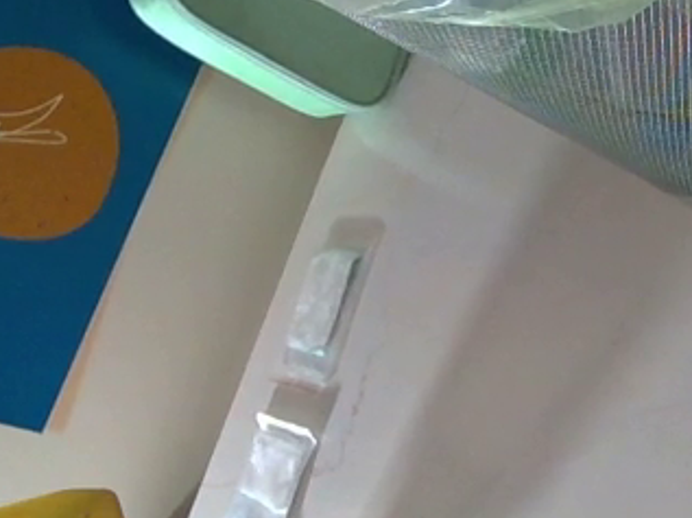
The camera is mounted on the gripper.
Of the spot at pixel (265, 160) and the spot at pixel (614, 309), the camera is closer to the spot at pixel (614, 309).
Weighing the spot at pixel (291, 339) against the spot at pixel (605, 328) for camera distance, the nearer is the spot at pixel (605, 328).
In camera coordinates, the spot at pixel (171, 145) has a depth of 82.0cm.
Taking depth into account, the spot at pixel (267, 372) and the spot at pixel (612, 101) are 49.3cm apart.
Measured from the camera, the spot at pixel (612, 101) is 33.4cm away.
